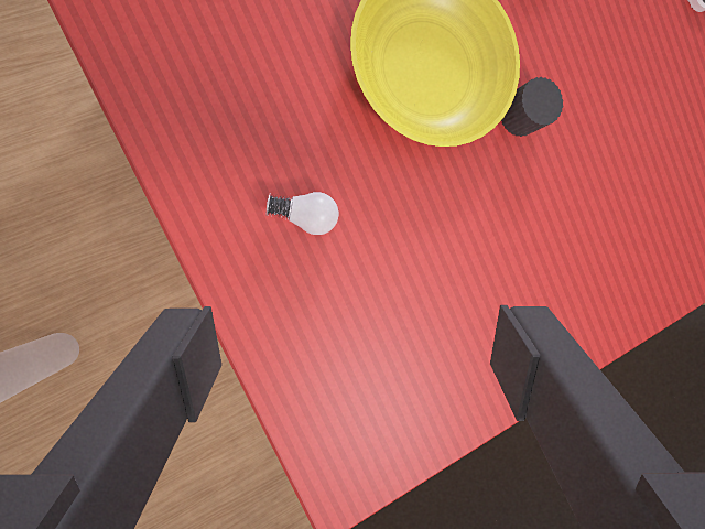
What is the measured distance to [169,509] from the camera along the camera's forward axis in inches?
42.71

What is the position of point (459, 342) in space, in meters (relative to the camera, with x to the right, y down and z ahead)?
(0.074, 0.053, 0.276)

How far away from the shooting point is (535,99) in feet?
0.856

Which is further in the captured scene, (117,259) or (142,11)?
(117,259)

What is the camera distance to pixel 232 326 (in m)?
0.241

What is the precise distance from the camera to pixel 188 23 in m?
0.235

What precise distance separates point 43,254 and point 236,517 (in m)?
0.871

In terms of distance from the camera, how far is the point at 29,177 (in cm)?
100.6

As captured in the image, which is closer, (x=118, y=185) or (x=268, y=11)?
(x=268, y=11)

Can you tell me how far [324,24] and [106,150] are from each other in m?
1.019

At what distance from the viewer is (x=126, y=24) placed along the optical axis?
0.227 metres

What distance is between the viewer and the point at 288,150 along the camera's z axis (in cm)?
24.8

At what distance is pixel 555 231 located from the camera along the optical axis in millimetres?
293

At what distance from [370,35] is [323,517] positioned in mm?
304

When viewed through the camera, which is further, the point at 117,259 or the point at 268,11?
the point at 117,259

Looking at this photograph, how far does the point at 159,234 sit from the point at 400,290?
984 millimetres

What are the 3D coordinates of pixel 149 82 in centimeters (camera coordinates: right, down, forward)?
(-11.6, -10.4, 23.0)
